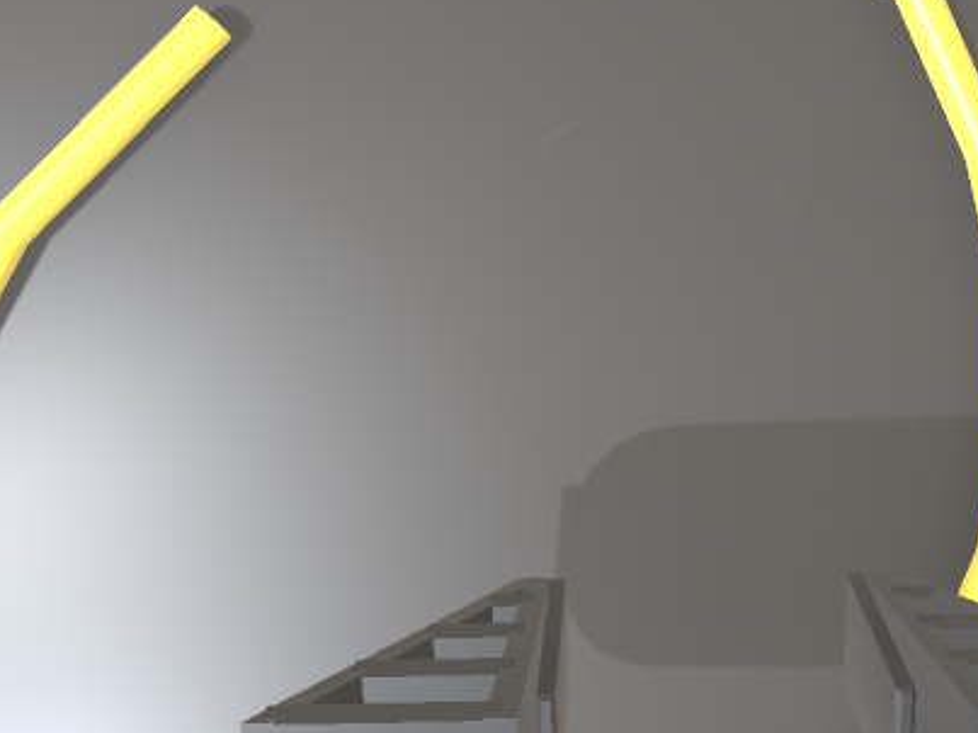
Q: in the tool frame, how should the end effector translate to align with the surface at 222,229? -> left: 7.1cm and up: 4.6cm
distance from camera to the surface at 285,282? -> ~16.2cm
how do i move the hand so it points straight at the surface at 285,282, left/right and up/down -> left: 6.1cm and up: 3.8cm
